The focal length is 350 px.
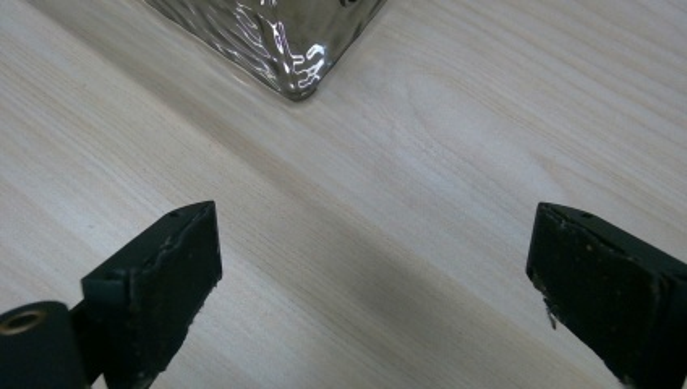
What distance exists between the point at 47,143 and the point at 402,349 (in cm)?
18.6

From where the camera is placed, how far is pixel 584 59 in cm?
17.1

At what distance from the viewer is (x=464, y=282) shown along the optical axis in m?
0.150

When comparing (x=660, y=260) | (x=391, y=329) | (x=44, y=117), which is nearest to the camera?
(x=660, y=260)

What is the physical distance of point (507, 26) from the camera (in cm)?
17.5

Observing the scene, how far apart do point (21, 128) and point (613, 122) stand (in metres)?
0.279

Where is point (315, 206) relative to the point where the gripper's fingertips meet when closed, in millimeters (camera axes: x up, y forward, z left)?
(1, 44, 21)

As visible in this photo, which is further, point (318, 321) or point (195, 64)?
point (195, 64)

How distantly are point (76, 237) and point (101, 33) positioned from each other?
0.103 m

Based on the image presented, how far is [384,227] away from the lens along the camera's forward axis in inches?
6.09

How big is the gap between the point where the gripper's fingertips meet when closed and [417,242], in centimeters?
4.9

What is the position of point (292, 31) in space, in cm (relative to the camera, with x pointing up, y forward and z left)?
(7.6, 16.3, 2.3)

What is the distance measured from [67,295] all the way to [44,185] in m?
0.052

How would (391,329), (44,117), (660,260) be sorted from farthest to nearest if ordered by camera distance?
(44,117) → (391,329) → (660,260)

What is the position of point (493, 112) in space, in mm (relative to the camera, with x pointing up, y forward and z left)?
(38, 166, -71)

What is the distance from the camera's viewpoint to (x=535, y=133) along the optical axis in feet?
0.536

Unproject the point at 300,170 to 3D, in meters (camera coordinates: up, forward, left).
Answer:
(0.010, 0.160, 0.019)

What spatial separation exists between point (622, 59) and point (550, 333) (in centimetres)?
13.6

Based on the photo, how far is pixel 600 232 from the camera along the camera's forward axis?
71mm

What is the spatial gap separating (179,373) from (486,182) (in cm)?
15.4

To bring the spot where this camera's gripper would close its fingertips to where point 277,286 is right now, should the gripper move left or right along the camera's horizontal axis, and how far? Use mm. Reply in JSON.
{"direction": "left", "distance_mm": 36}

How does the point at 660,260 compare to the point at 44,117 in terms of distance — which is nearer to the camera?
the point at 660,260

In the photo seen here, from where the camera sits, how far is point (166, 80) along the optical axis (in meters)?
0.170

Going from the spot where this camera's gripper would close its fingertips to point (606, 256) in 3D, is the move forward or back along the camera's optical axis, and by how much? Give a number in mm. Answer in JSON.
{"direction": "back", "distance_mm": 46}

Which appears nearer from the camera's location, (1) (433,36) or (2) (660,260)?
(2) (660,260)

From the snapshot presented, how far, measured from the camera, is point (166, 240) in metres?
0.072

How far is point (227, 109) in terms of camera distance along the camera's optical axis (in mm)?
167
